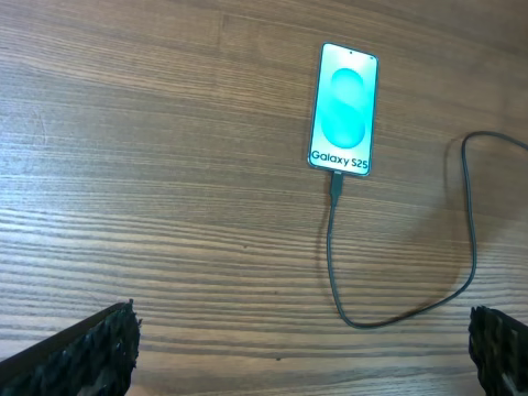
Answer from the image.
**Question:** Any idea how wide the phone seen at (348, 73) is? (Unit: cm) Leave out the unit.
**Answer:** 6.7

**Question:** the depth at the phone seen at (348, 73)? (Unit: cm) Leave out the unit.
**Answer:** 40.0

